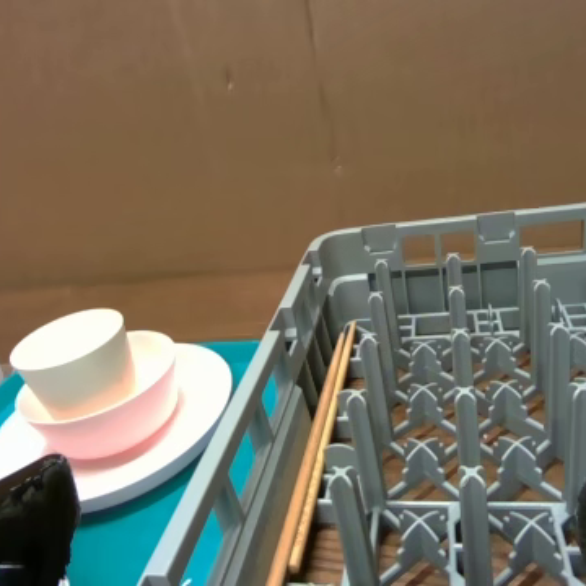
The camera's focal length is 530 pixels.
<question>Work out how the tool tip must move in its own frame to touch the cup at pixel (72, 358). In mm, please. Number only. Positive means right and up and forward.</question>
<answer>[-172, -117, 229]</answer>
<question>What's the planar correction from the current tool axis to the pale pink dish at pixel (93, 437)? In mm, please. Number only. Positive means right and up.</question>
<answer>[-164, -175]</answer>
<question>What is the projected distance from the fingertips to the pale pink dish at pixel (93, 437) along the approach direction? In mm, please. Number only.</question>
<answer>220</answer>
